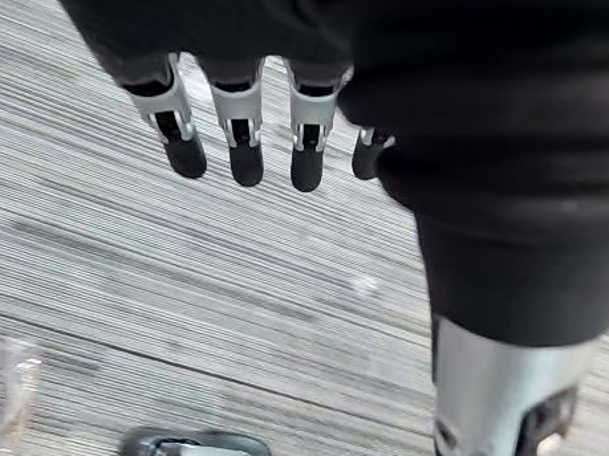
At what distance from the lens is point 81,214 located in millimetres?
568

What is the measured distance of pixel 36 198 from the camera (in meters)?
0.562

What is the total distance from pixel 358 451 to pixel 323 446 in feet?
0.171

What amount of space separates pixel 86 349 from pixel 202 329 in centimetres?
14.6

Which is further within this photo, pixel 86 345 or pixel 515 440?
pixel 86 345

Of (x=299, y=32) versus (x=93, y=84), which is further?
(x=93, y=84)

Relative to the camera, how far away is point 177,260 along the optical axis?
572 millimetres

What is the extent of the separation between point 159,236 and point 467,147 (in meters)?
0.571

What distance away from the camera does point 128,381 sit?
509mm

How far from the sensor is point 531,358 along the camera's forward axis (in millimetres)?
74

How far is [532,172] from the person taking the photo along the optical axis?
0.054 metres

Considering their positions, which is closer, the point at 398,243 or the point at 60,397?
the point at 60,397

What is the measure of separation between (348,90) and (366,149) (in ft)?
0.426

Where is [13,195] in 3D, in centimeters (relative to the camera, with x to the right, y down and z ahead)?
(-40.1, -4.3, 55.8)

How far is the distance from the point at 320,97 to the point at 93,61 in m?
0.628

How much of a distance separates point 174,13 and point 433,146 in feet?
0.165

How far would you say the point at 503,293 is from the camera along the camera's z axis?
0.215ft

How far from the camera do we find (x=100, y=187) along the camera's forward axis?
583mm

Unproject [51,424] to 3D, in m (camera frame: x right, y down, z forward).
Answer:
(-0.311, 0.242, 0.475)

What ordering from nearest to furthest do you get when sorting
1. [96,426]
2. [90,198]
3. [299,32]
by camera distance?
[299,32] → [96,426] → [90,198]

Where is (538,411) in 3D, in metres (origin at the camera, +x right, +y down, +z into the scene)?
(0.051, 0.040, 0.085)

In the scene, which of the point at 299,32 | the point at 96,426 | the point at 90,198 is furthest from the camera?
the point at 90,198

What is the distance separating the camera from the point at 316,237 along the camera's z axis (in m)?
0.625
